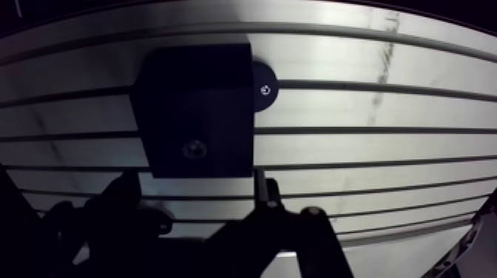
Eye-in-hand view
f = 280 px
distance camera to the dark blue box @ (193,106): 16.5 centimetres
